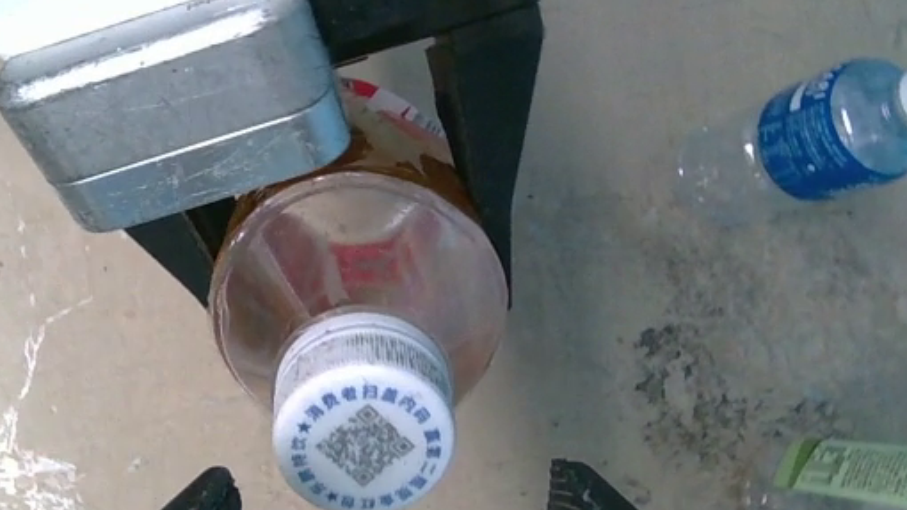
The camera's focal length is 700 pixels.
[request] To move the view from the white cap located at <363, 439> over to the blue label located at <818, 128>, should the frame pan left or right?
Options: right | left
[reply] right
[request] To bring the camera into contact with one of the orange bottle located at <349, 267> or the blue label located at <818, 128>, which needs more travel?
Options: the orange bottle | the blue label
[reply] the blue label
[request] If a divider were set up midway between the white cap located at <363, 439> and the blue label located at <818, 128>, which compartment would the blue label located at <818, 128> end up in, from the camera's view: left or right?
Options: left | right
[reply] right
[request] Working up from the photo's lower edge, would the white cap located at <363, 439> be met sooner than the orange bottle located at <349, 267>?
Options: yes | no
[reply] yes
